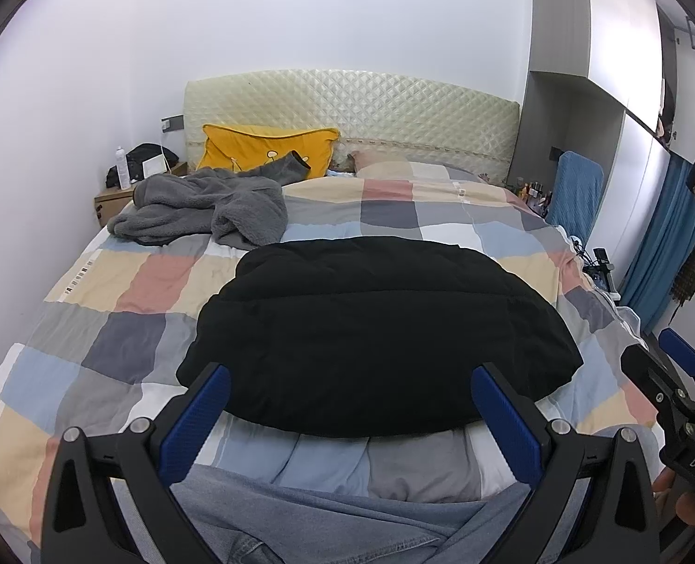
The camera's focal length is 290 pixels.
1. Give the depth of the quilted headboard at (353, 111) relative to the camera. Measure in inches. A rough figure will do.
46 inches
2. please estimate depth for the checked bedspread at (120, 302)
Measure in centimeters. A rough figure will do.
50 centimeters
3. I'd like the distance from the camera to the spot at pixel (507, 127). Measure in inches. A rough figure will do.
47 inches
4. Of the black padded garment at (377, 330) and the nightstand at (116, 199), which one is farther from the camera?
the nightstand
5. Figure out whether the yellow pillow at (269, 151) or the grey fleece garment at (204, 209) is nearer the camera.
the grey fleece garment
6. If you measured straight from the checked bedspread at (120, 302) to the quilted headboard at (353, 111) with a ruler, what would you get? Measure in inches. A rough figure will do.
48 inches
